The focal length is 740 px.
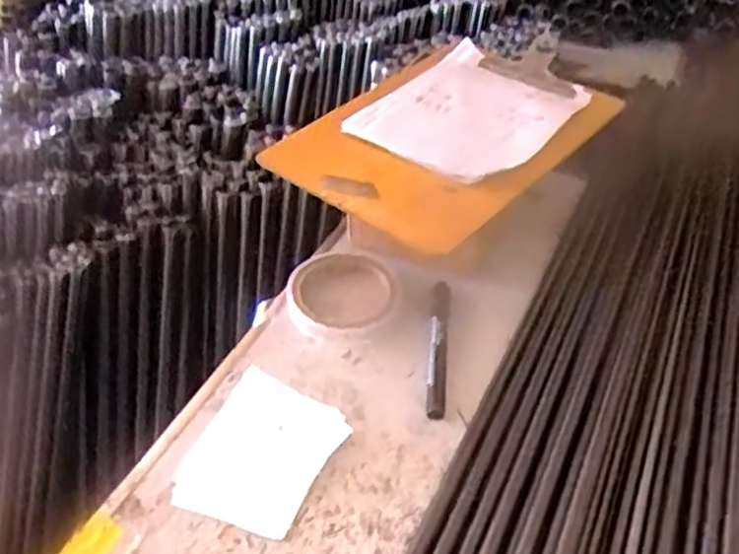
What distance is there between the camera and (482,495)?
492mm

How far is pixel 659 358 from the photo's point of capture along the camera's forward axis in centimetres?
57.5

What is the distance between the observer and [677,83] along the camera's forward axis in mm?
915

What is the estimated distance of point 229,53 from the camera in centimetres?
99.9

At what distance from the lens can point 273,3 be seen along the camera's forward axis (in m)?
1.003

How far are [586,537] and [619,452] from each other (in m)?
0.073

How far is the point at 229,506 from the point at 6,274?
39.8 centimetres

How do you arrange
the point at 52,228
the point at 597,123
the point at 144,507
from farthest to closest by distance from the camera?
1. the point at 52,228
2. the point at 597,123
3. the point at 144,507

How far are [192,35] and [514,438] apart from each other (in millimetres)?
760

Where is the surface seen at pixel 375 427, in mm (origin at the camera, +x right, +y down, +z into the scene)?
(5, 112, 550)

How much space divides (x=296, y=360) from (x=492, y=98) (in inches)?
11.24

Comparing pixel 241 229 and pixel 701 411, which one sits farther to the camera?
pixel 241 229

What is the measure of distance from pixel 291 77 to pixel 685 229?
0.518m

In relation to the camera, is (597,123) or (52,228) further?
(52,228)

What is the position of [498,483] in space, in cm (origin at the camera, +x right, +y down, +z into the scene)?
(8.7, 13.9, 49.8)

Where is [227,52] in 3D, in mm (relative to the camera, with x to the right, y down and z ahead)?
(-193, -304, 1002)

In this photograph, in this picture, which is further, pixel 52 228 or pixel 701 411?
pixel 52 228

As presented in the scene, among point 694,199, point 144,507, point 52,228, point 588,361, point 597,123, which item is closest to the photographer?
point 144,507

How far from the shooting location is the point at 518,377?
0.567 metres

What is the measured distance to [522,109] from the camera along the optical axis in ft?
2.118

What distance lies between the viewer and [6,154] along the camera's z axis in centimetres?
79.6

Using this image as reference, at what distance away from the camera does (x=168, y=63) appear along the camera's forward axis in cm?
103.8

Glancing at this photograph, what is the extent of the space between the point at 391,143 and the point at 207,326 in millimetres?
392
